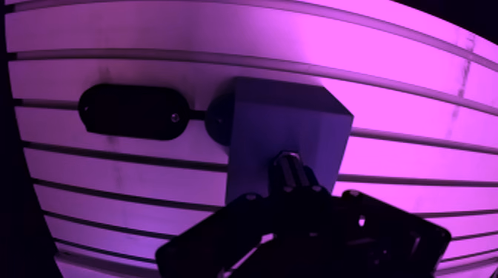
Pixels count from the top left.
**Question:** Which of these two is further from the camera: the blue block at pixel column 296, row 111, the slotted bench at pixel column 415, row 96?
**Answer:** slotted bench

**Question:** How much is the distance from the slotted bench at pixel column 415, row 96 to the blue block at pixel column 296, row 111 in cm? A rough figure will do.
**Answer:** 15

